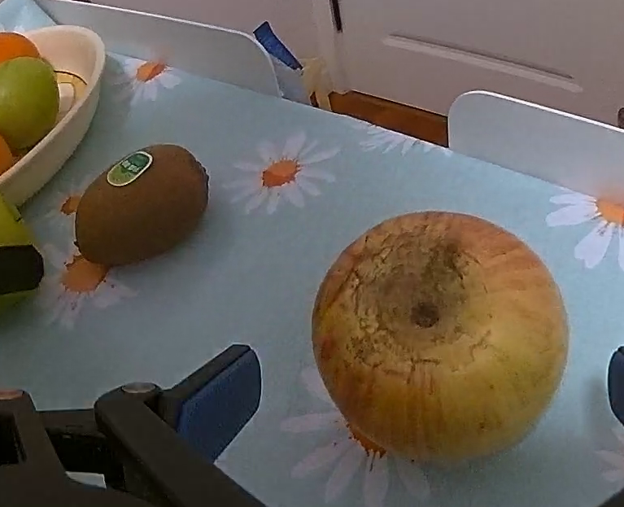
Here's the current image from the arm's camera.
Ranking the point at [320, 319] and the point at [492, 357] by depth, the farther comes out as the point at [320, 319].
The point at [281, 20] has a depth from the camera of 137.1 centimetres.
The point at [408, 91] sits 146.6 centimetres from the camera.
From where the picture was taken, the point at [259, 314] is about 23.2 centimetres away.
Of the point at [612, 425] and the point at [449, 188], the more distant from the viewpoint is the point at [449, 188].
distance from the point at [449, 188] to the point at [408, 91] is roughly 128.4 centimetres
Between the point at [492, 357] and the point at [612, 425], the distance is 6.9 centimetres.
